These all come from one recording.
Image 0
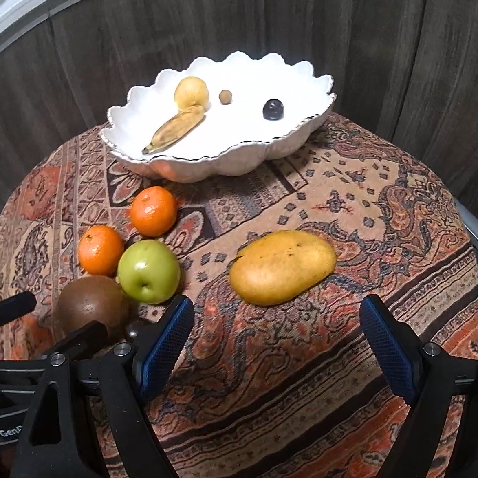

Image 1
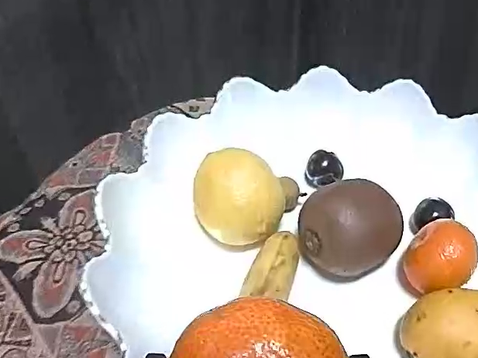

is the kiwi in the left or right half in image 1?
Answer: right
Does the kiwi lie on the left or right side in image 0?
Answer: left
